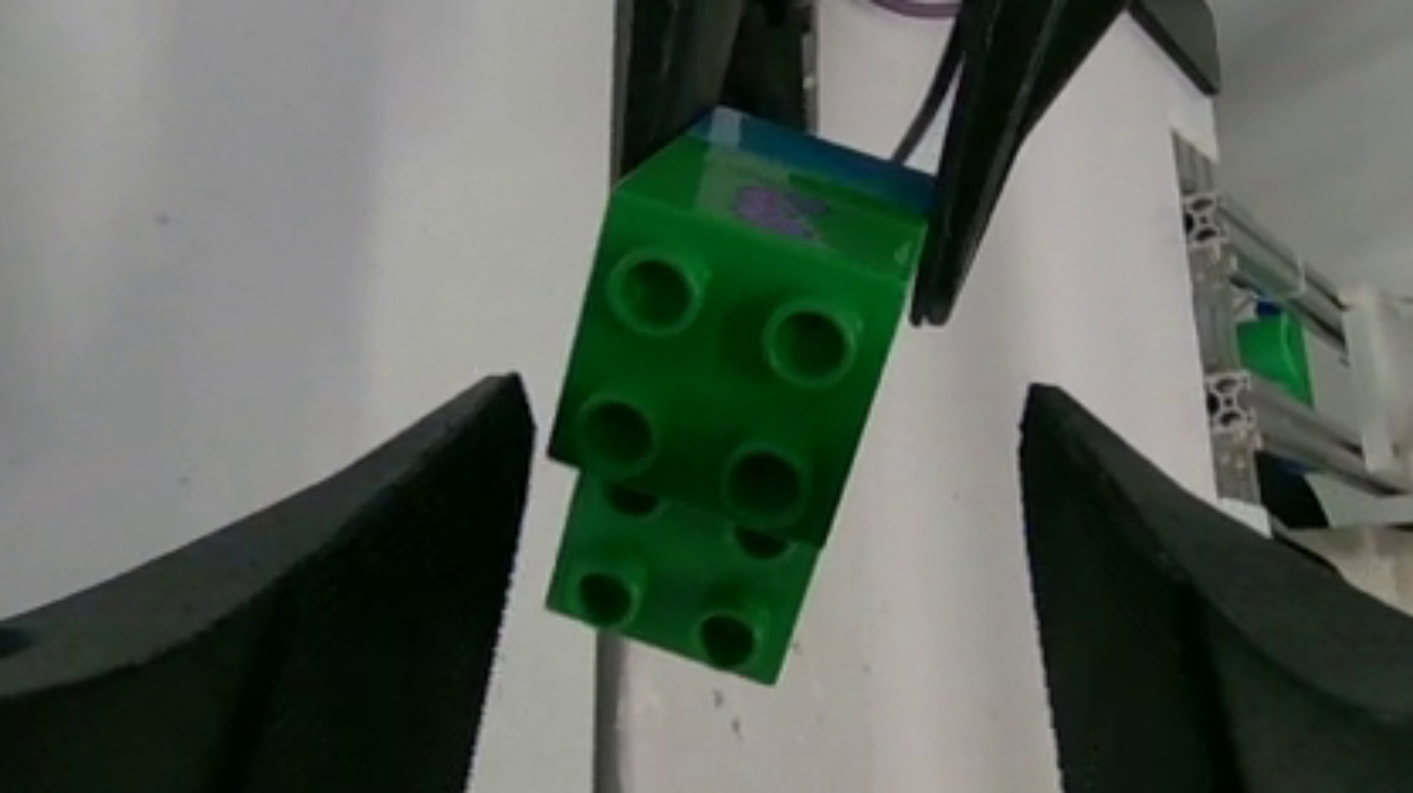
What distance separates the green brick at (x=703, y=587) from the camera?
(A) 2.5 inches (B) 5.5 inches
(B) 5.5 inches
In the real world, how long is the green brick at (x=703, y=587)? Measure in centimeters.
2.6 centimeters
